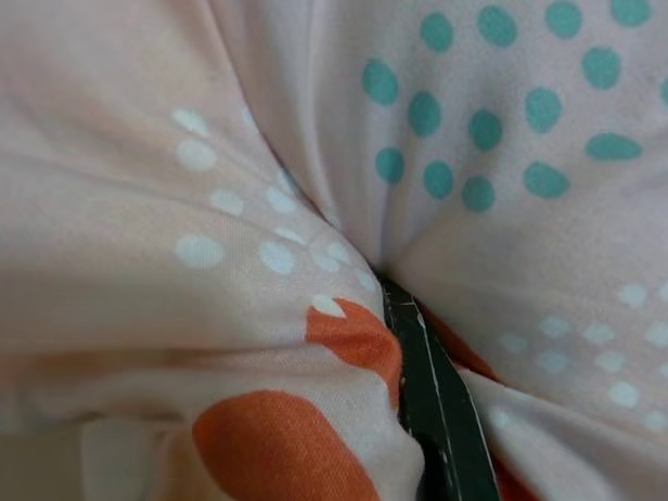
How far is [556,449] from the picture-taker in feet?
0.254

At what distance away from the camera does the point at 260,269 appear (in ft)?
0.206

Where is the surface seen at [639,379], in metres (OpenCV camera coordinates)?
(0.054, 0.023, 0.078)

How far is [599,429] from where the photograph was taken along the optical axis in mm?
77

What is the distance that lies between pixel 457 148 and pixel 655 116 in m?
0.027

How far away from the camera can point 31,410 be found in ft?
0.237

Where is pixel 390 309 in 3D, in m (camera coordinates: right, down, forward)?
(0.010, 0.011, 0.080)

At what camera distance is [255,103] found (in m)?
0.073

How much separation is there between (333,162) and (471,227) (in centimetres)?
2.6

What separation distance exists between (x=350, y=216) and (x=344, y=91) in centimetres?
2.2

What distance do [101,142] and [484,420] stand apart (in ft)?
0.241

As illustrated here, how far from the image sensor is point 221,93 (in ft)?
0.230

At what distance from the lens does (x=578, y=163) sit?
0.212 ft

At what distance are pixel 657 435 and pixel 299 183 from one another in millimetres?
77

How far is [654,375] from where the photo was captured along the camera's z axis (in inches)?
3.05

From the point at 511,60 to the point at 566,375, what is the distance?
55 mm

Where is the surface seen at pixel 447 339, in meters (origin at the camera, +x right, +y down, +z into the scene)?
(0.022, 0.017, 0.086)

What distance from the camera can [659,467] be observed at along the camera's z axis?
0.076 meters
